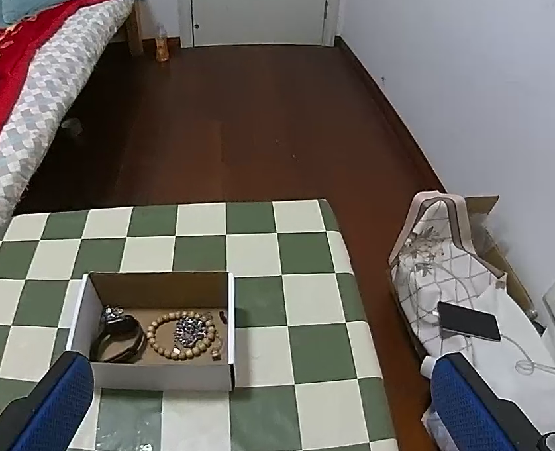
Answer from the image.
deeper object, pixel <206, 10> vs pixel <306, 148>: Pixel <206, 10>
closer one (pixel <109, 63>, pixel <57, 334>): Pixel <57, 334>
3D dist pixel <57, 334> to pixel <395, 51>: 160 cm
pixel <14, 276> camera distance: 51 cm
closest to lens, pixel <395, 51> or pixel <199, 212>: Pixel <199, 212>
